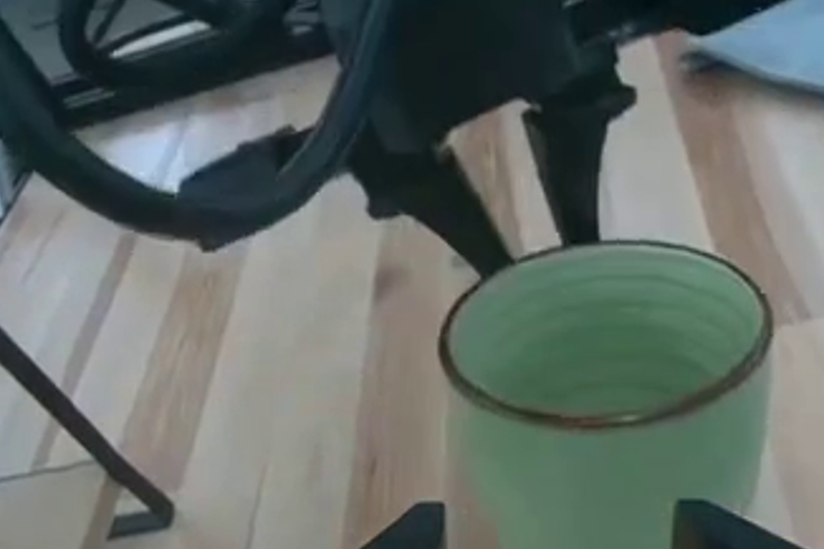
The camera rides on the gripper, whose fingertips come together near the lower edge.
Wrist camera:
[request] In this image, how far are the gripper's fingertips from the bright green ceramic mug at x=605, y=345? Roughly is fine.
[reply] 162 mm
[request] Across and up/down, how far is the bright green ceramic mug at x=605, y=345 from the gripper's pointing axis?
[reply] right 30 mm; down 25 mm
